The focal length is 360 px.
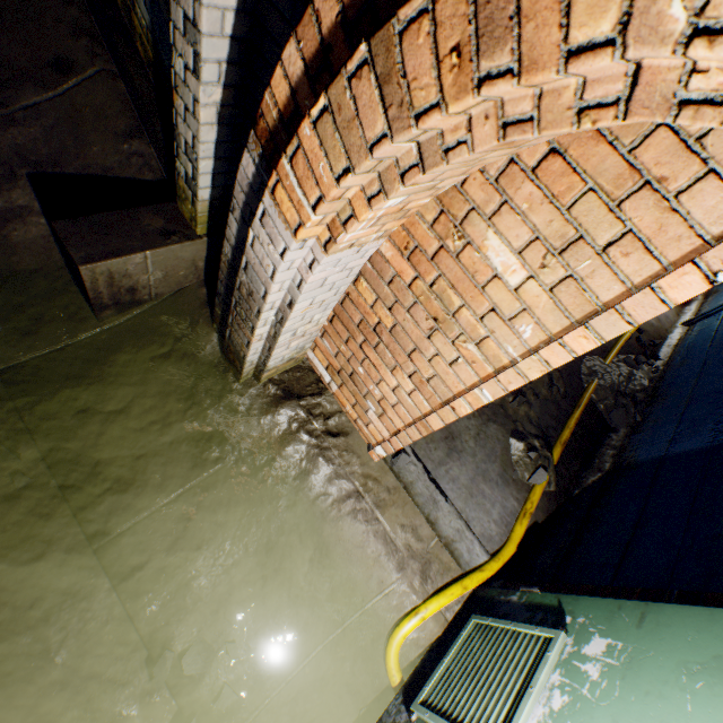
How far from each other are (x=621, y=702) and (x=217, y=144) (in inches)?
114

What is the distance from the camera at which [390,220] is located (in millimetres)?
1371

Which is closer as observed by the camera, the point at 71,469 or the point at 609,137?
the point at 609,137

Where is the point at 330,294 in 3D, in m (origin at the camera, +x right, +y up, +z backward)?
(-0.16, 0.35, -1.87)

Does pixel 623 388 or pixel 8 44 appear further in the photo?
pixel 623 388

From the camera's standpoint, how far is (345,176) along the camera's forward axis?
103 centimetres

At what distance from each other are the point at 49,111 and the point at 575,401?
4.94m

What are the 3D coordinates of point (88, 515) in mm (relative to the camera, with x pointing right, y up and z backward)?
(-1576, -891, -2088)

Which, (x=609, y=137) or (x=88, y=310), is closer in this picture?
(x=609, y=137)

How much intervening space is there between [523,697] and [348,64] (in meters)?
2.28

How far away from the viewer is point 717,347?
4.11 meters

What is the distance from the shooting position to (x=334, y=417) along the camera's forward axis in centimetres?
259

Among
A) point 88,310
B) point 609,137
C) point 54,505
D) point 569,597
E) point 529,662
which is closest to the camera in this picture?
point 609,137

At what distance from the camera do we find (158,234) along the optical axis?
221 centimetres

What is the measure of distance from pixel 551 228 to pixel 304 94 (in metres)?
0.87

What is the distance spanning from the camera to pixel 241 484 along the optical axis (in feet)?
7.79

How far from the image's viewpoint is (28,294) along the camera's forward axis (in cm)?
231

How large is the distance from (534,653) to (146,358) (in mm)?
2795

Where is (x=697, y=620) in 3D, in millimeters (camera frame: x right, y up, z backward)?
(1243, -959, -1337)

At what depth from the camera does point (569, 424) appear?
3.52m

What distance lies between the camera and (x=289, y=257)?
1428 millimetres

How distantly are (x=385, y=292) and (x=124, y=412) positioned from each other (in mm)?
1885

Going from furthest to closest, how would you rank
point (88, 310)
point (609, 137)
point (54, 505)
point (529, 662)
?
point (88, 310), point (54, 505), point (529, 662), point (609, 137)
